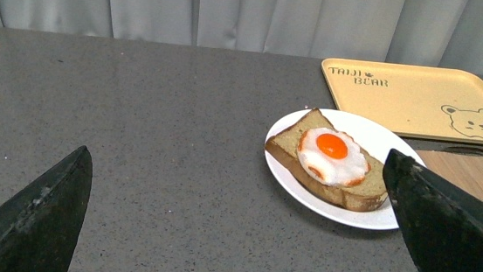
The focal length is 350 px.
the fried egg at (332, 156) offset left or right of the fingertips	15 centimetres right.
tip-to-bread slice at (361, 188) offset	17 centimetres right, 22 centimetres down, 21 centimetres forward.
forward end effector travel left to the fried egg at (332, 156)	25 centimetres.
